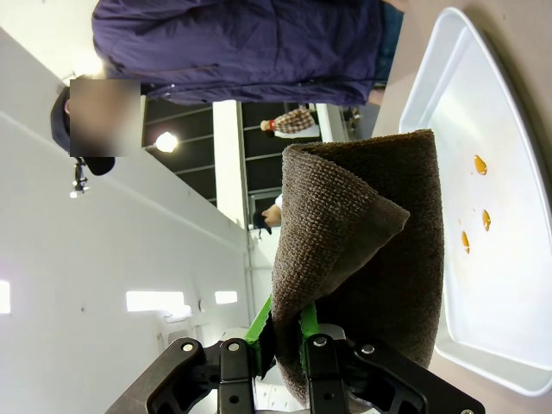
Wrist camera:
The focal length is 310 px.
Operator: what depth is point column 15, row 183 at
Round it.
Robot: 56 inches
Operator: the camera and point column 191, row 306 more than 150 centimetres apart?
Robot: yes
